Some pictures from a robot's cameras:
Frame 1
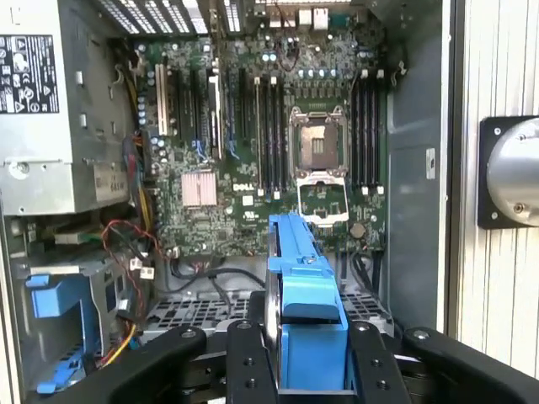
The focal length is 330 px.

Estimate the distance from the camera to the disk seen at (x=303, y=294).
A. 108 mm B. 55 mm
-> A.
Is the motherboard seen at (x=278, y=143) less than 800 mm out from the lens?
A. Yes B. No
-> A.
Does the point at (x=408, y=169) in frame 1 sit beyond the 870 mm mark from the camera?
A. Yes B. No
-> B.
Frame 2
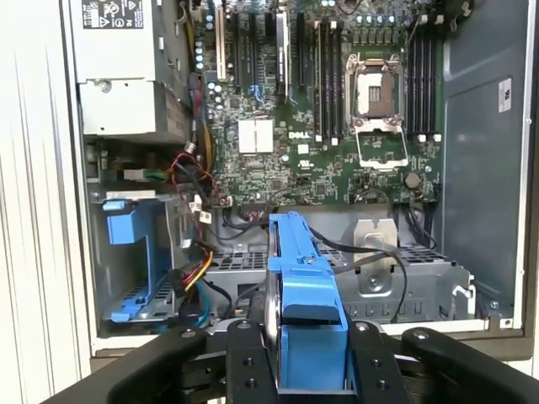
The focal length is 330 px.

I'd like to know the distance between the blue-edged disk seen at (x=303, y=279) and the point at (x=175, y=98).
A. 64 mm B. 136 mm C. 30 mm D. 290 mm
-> D.
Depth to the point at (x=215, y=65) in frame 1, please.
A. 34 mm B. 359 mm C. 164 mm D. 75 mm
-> B.
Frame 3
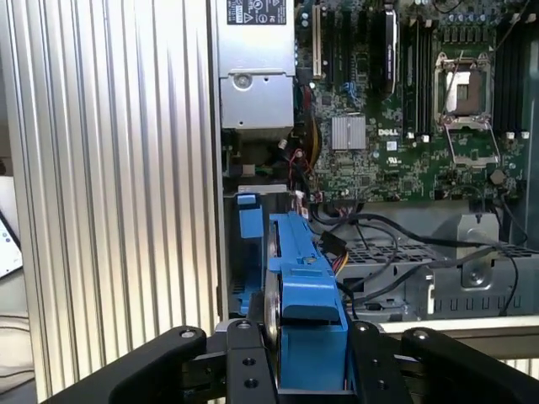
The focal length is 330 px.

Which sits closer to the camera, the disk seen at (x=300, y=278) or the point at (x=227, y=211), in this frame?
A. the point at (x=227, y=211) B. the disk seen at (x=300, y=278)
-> B.
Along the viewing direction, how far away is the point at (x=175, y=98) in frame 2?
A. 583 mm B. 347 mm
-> B.
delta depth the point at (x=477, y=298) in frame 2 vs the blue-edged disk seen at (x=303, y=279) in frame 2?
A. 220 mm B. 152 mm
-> A.
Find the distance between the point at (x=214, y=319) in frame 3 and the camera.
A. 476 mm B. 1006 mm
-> A.
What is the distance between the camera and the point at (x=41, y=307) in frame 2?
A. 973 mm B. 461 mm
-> B.
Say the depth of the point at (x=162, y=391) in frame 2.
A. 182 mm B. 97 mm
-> B.
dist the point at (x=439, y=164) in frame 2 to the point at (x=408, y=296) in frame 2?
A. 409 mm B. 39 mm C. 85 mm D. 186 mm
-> D.
